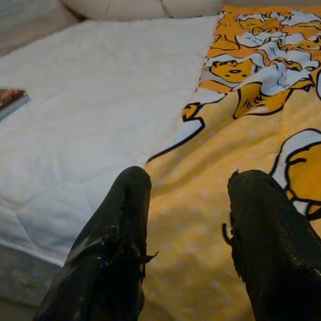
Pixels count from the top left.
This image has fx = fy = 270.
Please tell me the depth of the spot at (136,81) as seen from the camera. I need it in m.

around 0.657 meters

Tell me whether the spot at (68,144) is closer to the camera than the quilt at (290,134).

no

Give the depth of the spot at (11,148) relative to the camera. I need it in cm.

around 48.2 centimeters

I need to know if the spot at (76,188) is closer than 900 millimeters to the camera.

yes

